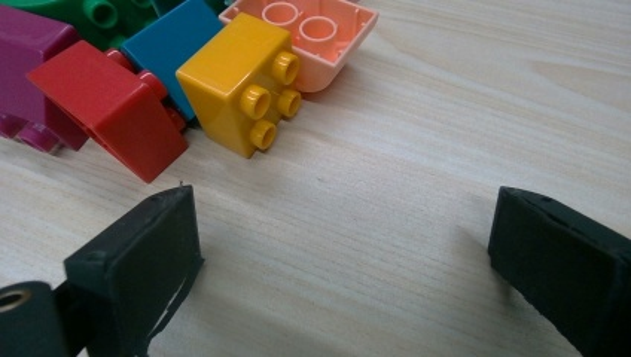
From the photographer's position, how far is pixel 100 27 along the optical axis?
117 mm

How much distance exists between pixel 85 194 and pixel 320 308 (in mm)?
87

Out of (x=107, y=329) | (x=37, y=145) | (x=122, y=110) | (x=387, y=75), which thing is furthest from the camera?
(x=387, y=75)

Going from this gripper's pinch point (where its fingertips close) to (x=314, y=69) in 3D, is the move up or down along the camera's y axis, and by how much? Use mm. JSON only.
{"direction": "up", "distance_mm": 43}

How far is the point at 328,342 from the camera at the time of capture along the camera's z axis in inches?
3.44

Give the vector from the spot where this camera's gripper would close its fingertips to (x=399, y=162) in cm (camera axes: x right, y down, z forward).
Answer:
(2.1, -1.2, 0.1)

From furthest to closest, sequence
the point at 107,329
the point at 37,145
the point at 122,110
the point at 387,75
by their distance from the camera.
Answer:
the point at 387,75
the point at 37,145
the point at 122,110
the point at 107,329

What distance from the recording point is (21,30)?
100 mm

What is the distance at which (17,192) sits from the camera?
0.357 feet

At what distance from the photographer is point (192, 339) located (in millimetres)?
88

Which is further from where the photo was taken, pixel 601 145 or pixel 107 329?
pixel 601 145

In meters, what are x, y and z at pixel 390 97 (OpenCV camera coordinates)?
(0.030, -0.032, 0.128)

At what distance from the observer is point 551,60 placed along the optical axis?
137 mm

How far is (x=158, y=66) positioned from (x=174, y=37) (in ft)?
0.037

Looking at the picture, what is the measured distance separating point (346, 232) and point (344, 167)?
2.4 centimetres

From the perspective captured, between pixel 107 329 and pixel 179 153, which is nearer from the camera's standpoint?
pixel 107 329

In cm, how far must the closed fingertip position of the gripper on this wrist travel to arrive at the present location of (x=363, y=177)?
1.0

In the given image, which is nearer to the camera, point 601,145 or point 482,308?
point 482,308

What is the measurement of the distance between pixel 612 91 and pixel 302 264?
0.460ft

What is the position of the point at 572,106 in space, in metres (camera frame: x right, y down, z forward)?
(0.100, -0.028, 0.125)

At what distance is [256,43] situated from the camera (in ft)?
0.313

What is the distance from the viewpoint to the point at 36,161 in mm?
114

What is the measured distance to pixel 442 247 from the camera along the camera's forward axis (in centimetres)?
9.9

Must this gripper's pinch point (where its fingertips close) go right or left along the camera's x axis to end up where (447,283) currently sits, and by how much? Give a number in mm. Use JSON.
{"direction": "right", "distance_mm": 30}

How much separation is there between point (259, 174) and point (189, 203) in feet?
0.120

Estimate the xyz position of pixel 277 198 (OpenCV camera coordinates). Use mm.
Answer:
(-12, 7, 108)

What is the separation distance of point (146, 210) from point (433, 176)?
88 mm
